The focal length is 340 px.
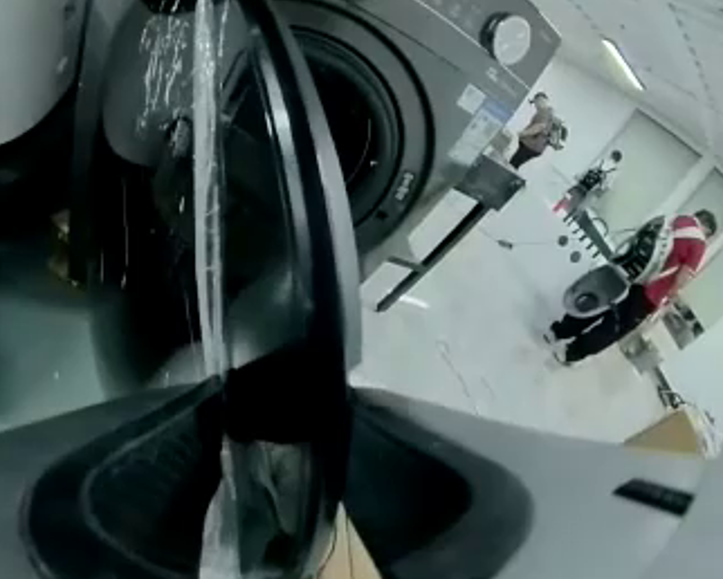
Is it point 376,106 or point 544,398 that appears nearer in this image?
point 376,106

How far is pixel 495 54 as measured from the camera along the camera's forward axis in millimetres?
381

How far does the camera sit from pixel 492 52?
0.383 meters

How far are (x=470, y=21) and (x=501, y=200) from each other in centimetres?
95.4

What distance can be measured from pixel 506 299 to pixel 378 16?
253.7 cm

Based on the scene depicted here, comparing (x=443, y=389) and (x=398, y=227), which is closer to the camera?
(x=398, y=227)

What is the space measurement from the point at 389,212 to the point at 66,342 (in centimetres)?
68.2

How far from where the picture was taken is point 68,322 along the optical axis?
54.3 cm

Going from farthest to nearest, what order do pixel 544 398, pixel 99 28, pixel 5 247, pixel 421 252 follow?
pixel 544 398 → pixel 421 252 → pixel 5 247 → pixel 99 28

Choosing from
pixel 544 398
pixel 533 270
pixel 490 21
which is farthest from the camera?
pixel 533 270

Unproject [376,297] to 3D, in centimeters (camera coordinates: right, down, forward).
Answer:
(7.1, 3.8, 166.7)

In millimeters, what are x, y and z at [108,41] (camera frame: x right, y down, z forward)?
(-282, -286, 254)

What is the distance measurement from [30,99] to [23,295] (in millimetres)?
427

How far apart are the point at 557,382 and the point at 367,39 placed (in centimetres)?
275.6

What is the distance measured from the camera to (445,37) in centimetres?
35.8

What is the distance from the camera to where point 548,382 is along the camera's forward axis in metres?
2.392

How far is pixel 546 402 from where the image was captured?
7.386 feet

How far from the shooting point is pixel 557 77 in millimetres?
4544

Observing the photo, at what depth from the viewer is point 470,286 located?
236.6cm

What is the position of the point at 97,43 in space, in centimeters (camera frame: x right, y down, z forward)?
(-30.0, -28.8, 25.3)

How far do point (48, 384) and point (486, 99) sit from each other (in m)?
0.892

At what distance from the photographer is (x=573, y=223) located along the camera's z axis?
3061 millimetres

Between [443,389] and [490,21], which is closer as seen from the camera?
[490,21]
